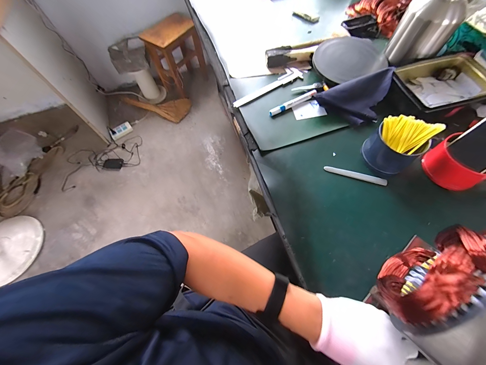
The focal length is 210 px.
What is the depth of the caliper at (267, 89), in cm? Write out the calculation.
Edges: (233, 102), (302, 72)
Actual size ≈ 21.1 cm
Apparent size = √((302 - 233)² + (102 - 72)²) = 75 px
Depth = focal length · actual size / apparent size = 210 · 21.1 / 75 = 59.1 cm
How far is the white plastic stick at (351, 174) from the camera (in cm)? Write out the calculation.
Edges: (323, 167), (387, 183)
Actual size ≈ 14.5 cm
Apparent size = √((387 - 323)² + (183 - 167)²) = 66 px
Depth = focal length · actual size / apparent size = 210 · 14.5 / 66 = 46.1 cm
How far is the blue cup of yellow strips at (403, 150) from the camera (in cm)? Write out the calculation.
Edges: (361, 153), (445, 125)
Actual size ≈ 18.6 cm
Apparent size = √((445 - 361)² + (153 - 125)²) = 89 px
Depth = focal length · actual size / apparent size = 210 · 18.6 / 89 = 43.9 cm
